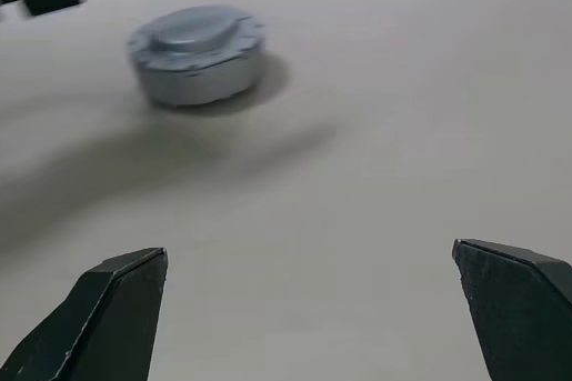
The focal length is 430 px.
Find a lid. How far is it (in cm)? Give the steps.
Location: (197, 54)
Opposite edges: (135, 68), (262, 43)
Size in the image = sqrt((262 - 135)^2 + (68 - 43)^2) = 129 px
Actual size: about 8.6 cm
Distance from the camera = focal length * actual size / size in the image = 430 * 8.6 / 129 = 28.7 cm
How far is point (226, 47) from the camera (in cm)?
28.0
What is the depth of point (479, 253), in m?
0.094
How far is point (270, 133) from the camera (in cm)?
27.4
